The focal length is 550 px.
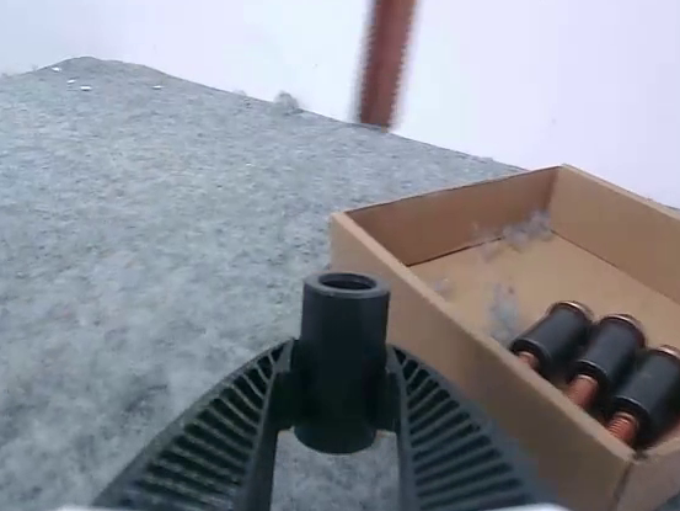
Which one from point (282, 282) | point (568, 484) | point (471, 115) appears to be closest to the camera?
point (568, 484)

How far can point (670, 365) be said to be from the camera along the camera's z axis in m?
0.20

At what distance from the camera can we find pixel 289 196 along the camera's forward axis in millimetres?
366

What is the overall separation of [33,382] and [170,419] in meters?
0.05

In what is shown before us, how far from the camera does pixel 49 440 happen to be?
0.621 feet

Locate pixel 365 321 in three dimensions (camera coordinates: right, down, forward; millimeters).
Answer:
(5, 14, 114)

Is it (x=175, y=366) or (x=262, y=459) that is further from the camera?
(x=175, y=366)

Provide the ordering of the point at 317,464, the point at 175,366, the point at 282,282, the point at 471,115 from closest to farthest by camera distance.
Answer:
1. the point at 317,464
2. the point at 175,366
3. the point at 282,282
4. the point at 471,115

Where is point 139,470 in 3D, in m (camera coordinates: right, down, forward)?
(-0.029, 0.032, 0.084)

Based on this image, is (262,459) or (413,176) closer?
(262,459)

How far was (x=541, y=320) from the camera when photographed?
233 millimetres

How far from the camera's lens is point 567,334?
22.5 cm

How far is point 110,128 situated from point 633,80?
393 mm

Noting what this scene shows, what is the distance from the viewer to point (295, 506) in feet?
0.56

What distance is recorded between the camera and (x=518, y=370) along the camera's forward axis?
163 millimetres

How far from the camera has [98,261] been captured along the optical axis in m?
0.28

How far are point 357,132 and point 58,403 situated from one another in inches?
13.68

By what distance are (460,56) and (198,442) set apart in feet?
1.32

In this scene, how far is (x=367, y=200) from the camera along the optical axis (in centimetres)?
36.9

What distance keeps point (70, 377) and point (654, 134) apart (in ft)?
1.25

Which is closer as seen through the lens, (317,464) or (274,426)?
(274,426)

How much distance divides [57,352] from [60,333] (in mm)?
12

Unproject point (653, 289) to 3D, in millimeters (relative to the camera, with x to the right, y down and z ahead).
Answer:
(162, 18, 280)
